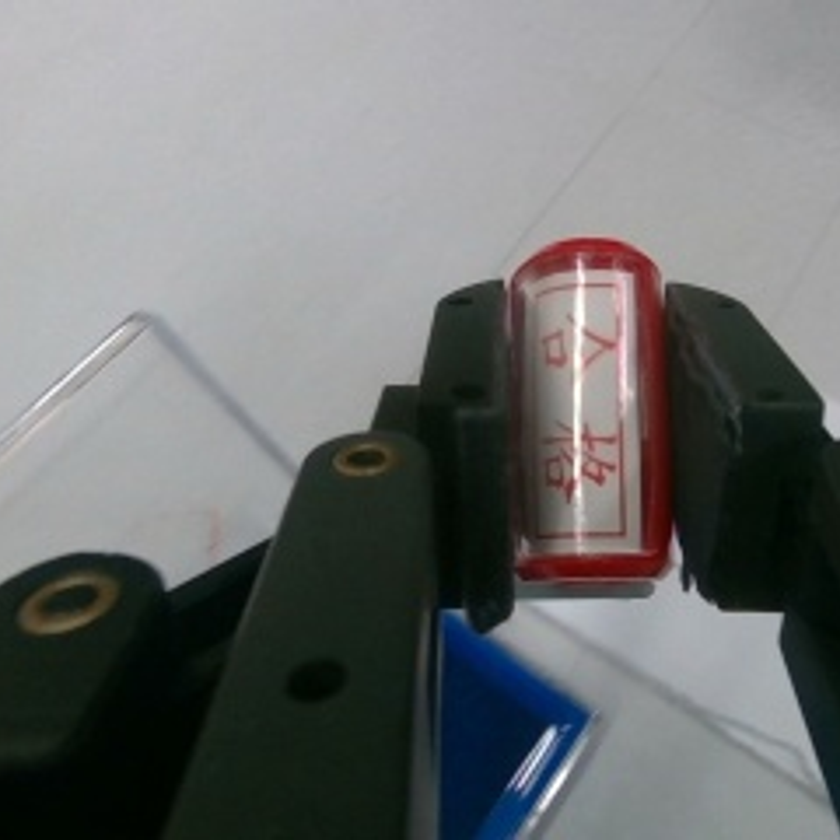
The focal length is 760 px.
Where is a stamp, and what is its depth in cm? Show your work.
Pixel: (589, 421)
Edge pixels: (583, 239), (594, 582)
Apparent size = sqrt((594 - 583)**2 + (582 - 239)**2) = 343 px
Real size ~ 4.8 cm
Distance from the camera = focal length * real size / apparent size = 760 * 4.8 / 343 = 10.6 cm
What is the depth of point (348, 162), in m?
0.289
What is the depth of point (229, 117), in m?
0.299
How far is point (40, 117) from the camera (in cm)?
29.8
